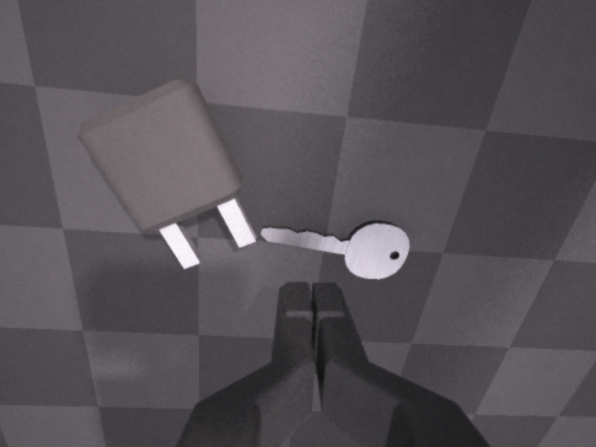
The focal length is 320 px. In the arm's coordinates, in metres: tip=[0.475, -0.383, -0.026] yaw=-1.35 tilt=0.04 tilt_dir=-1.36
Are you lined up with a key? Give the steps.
Key: pixel (355, 249)
Where the gripper would land: (301, 268)
Gap right in the picture: about 0.021 m
Gap up in the picture: about 0.010 m
Picture right, in the arm's axes = (cos(yaw), sin(yaw)) = (cos(-1.35), sin(-1.35)) = (0.219, -0.976)
Picture up, in the arm's axes = (-sin(yaw), cos(yaw)) = (0.976, 0.219)
Move = gap right * picture right + gap up * picture up = 0.021 * (0.219, -0.976) + 0.010 * (0.976, 0.219) = (0.014, -0.018) m
Goal = tip + move = (0.475, -0.383) + (0.014, -0.018) = (0.489, -0.401) m
Distance to move = sqrt(0.014^2 + (-0.018)^2) = 0.023 m
Lined up (within 0.02 m)? 0.023 >= 0.02, so no
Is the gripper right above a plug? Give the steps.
Plug: pixel (168, 163)
Where the gripper would land: (301, 268)
Gap right in the picture: about -0.043 m
Gap up in the picture: about 0.047 m
Picture right, in the arm's axes = (cos(yaw), sin(yaw)) = (cos(-1.35), sin(-1.35)) = (0.219, -0.976)
Picture up, in the arm's axes = (-sin(yaw), cos(yaw)) = (0.976, 0.219)
Move = gap right * picture right + gap up * picture up = -0.043 * (0.219, -0.976) + 0.047 * (0.976, 0.219) = (0.036, 0.052) m
Goal = tip + move = (0.475, -0.383) + (0.036, 0.052) = (0.511, -0.331) m
Distance to move = sqrt(0.036^2 + 0.052^2) = 0.063 m
Lined up (within 0.02 m)? 0.063 >= 0.02, so no
